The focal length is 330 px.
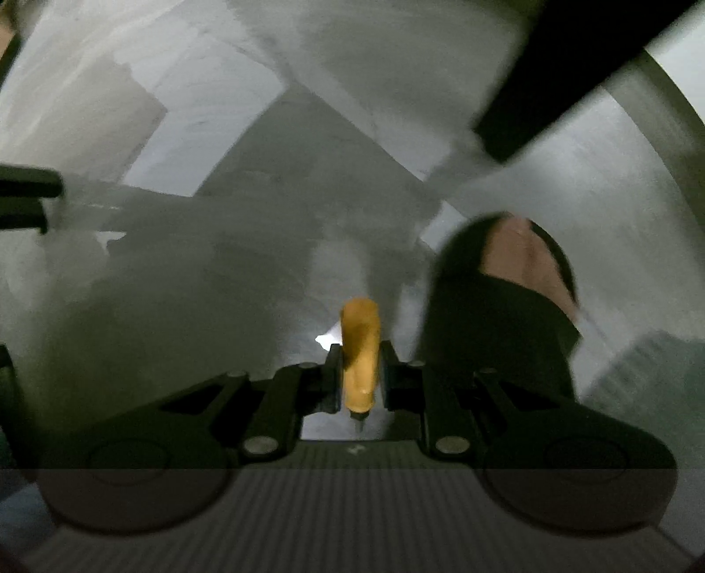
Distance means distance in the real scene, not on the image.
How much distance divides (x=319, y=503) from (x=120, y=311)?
12.03 inches

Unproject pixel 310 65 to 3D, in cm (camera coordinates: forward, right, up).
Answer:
(21.8, -3.7, 16.9)

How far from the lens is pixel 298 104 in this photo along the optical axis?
222mm

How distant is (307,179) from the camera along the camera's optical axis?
0.748 feet

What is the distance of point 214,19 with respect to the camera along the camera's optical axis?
0.22 m

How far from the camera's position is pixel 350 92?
0.715 ft

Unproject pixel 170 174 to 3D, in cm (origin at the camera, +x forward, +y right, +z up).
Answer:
(23.7, -16.0, 8.7)

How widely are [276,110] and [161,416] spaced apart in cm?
23.0

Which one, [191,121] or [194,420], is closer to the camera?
[194,420]

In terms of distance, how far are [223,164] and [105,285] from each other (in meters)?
0.18

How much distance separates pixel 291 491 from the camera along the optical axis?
0.04 meters

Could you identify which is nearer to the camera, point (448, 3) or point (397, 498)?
point (397, 498)

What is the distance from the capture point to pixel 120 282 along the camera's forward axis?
0.25 metres

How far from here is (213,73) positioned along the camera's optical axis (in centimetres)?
22.6

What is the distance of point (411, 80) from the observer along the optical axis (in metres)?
0.22

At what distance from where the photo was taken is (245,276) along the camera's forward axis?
0.24 metres

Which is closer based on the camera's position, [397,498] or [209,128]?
[397,498]

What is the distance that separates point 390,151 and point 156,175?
7.98 inches

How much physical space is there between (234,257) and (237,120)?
0.11m

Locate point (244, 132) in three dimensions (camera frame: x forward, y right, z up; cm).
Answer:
(22.7, -8.8, 11.3)

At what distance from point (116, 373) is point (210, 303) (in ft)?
0.50
